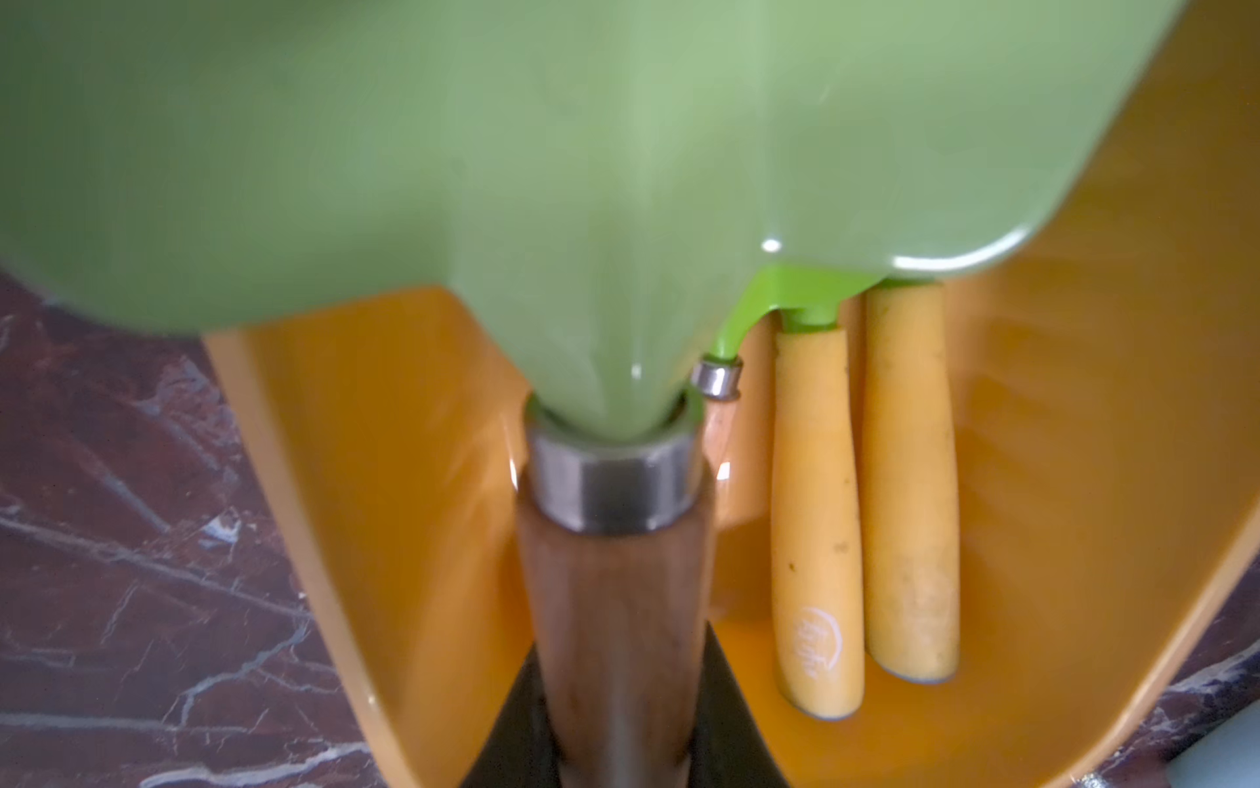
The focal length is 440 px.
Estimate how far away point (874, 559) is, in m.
0.120
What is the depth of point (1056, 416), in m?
0.104
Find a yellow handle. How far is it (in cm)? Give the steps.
Position in the image: (816, 534)
Edge pixels: (808, 333), (821, 717)
Size in pixels = √((821 - 808)² + (717 - 333)²) = 384 px
Real size ≈ 10.0 cm
Distance = focal length · real size / size in pixels = 440 · 10.0 / 384 = 11.5 cm
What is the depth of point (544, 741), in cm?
6.6
